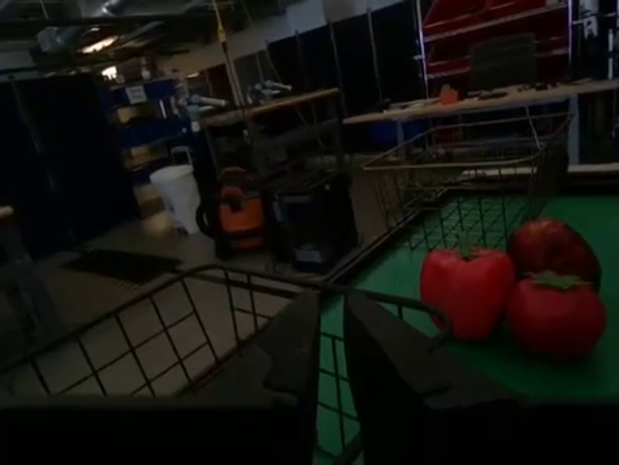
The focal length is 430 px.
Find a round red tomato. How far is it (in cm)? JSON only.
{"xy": [555, 307], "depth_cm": 30.5}
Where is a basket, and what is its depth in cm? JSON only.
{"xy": [469, 178], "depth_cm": 78.6}
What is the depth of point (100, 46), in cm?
499.3
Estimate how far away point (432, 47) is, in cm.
357.3
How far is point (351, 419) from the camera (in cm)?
31.8
